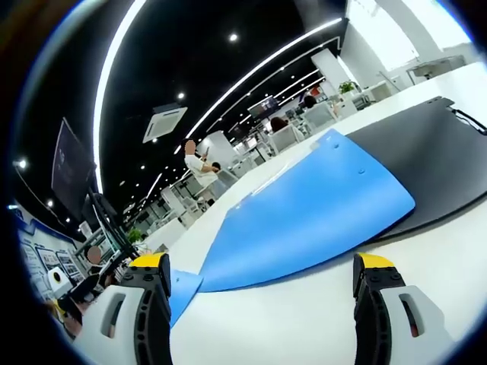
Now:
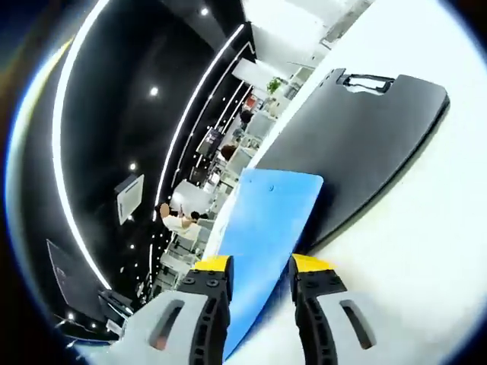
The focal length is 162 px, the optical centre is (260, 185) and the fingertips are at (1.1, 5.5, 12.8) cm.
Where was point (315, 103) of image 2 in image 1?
[418, 113]
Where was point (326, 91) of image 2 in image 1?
[431, 109]
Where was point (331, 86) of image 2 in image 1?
[440, 108]
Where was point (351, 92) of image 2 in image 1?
[459, 121]
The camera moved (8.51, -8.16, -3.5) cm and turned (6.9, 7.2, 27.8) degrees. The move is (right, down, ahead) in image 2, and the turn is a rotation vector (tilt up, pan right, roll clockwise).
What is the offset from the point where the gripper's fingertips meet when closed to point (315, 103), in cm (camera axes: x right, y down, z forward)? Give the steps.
In image 1: (418, 113)
Lens distortion: too large to triangulate
Estimated depth ≈ 25.6 cm
Right of the camera ≈ 10.0 cm
Down from the camera ≈ -14.8 cm
Offset = (right, down, depth) − fingertips = (10.0, -14.8, 25.6) − (1.1, 5.5, 12.8) = (8.9, -20.3, 12.8) cm
Is that point where the fingertips would close? no
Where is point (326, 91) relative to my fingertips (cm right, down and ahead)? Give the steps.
In image 1: (431, 109)
Lens distortion: too large to triangulate
Estimated depth ≈ 23.3 cm
Right of the camera ≈ 11.5 cm
Down from the camera ≈ -16.5 cm
Offset = (right, down, depth) − fingertips = (11.5, -16.5, 23.3) − (1.1, 5.5, 12.8) = (10.4, -22.0, 10.5) cm
Is that point where the fingertips would close? no
